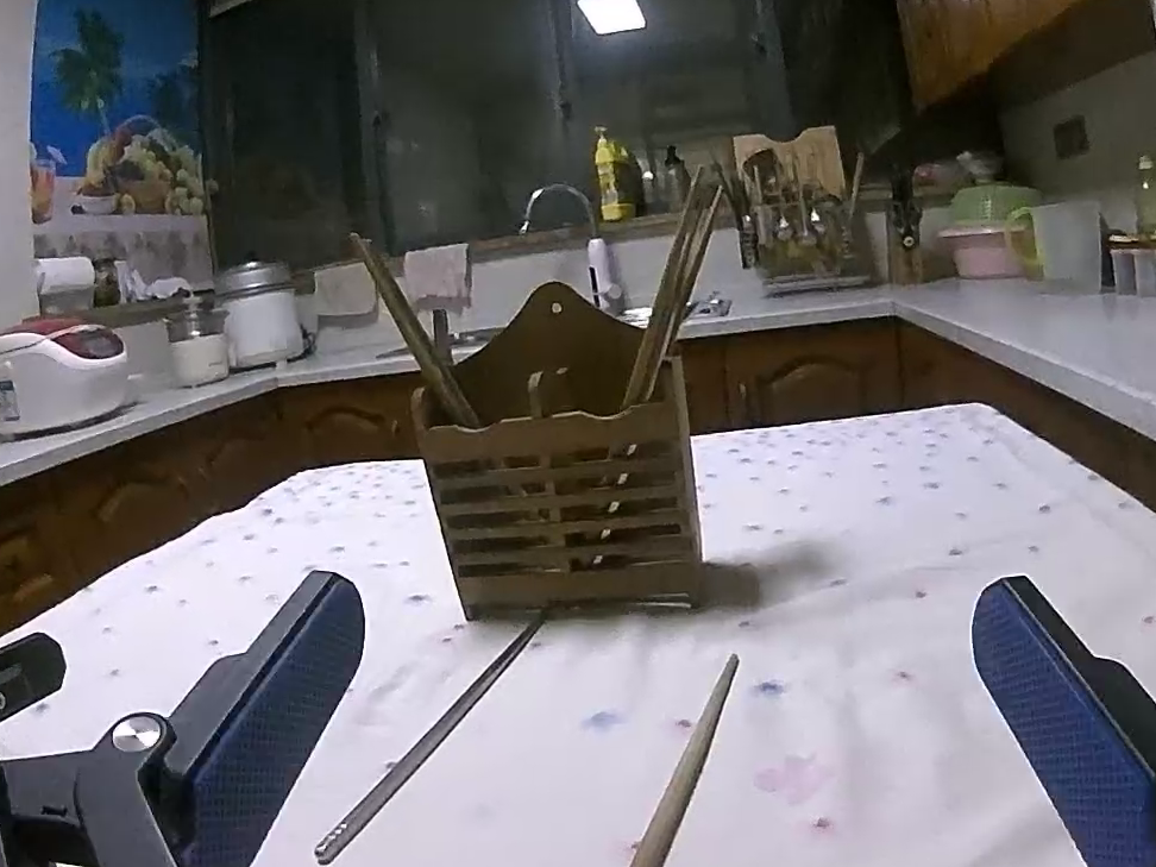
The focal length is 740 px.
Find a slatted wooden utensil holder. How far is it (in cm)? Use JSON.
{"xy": [565, 502], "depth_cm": 38.8}
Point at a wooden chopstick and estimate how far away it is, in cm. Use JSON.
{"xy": [678, 797], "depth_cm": 23.3}
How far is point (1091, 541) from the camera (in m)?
0.359
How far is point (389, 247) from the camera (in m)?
2.250
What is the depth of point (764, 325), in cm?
144.7
